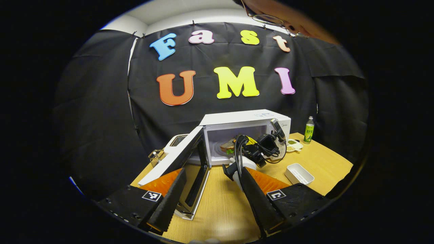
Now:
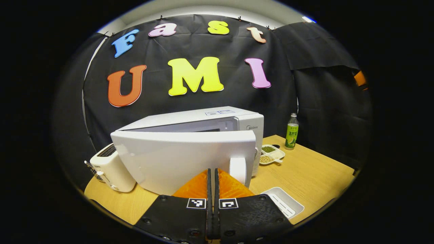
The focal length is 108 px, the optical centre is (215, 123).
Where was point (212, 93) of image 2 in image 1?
[250, 97]
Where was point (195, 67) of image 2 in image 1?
[236, 76]
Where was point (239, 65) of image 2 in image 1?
[270, 73]
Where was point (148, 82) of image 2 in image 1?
[198, 86]
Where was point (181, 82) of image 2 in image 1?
[227, 88]
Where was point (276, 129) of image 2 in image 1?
[298, 128]
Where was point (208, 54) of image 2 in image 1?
[245, 63]
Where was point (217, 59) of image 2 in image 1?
[253, 69]
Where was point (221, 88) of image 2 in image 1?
[257, 93]
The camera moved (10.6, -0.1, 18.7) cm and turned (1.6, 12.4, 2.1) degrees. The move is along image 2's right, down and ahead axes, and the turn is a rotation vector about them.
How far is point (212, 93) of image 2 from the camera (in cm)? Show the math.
Same point in image 1: (250, 97)
Lens distortion: too large to triangulate
Estimated depth: about 63.4 cm
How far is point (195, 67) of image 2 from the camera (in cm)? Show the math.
Same point in image 1: (236, 76)
Lens distortion: too large to triangulate
Estimated depth: about 58.0 cm
